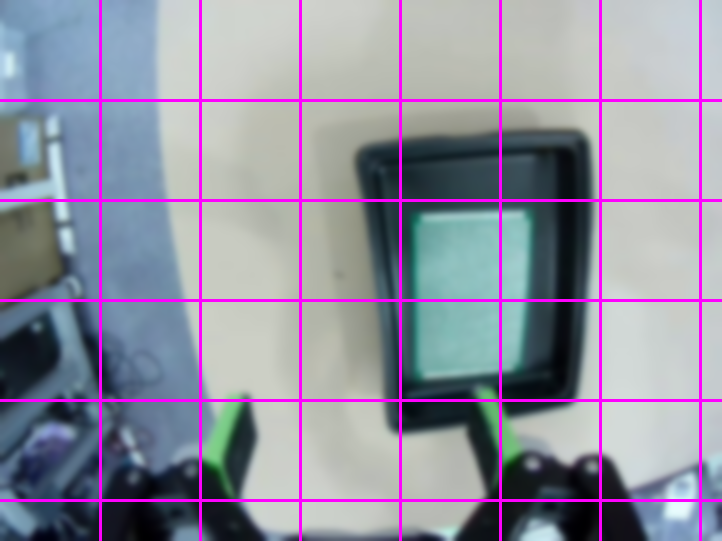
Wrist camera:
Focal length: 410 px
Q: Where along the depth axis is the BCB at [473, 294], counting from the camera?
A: 26.4 centimeters
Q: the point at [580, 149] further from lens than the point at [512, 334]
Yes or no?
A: No
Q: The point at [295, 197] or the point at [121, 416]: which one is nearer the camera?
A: The point at [295, 197]
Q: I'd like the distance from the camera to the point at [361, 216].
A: 25.1 centimeters
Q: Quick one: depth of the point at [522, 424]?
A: 30.1 centimeters
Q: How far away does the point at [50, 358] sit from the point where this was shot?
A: 104.3 centimeters
